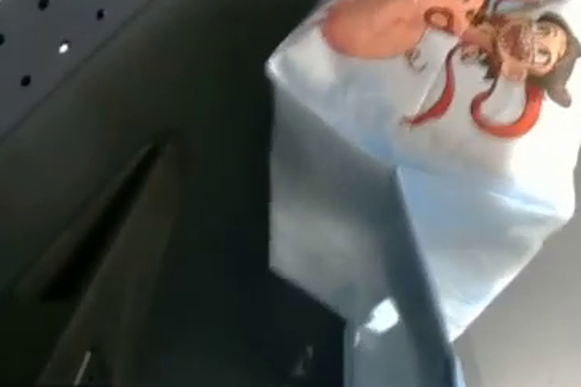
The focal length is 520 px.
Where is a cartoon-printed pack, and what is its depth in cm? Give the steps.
Position in the image: (432, 69)
Edge pixels: (275, 96), (573, 168)
Size in pixels = √((573 - 275)² + (168 - 96)²) = 307 px
Real size ≈ 6.7 cm
Depth = focal length · real size / size in pixels = 520 · 6.7 / 307 = 11.3 cm
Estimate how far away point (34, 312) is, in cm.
7.6
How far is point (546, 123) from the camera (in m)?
0.108
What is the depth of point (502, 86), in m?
0.112
